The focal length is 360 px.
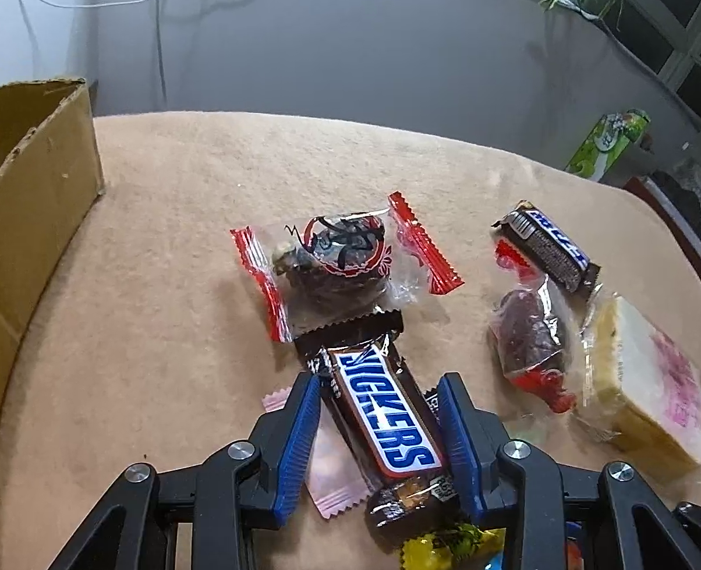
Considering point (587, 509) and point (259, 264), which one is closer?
point (587, 509)

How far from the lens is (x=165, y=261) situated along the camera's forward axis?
14.4 cm

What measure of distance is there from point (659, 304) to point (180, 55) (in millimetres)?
745

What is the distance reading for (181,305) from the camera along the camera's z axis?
13.4cm

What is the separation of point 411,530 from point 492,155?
28.0 cm

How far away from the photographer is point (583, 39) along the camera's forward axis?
49.4cm

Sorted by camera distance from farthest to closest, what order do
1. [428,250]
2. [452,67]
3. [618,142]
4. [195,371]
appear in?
1. [618,142]
2. [452,67]
3. [428,250]
4. [195,371]

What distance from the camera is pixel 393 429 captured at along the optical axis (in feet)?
0.350

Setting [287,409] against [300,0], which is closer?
[287,409]

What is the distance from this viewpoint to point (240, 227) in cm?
16.4

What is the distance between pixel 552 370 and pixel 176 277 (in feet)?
0.520

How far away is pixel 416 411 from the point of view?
11.2 centimetres

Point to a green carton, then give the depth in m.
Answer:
(606, 143), 0.663 m

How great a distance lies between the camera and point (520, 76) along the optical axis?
580 mm

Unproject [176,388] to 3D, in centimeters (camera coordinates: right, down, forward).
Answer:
(-6.3, 3.7, 11.5)

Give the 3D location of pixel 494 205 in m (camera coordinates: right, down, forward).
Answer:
(0.098, -0.055, 0.229)

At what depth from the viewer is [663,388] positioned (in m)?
0.128

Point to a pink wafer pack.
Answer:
(327, 461)

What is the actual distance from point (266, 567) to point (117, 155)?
0.721 ft
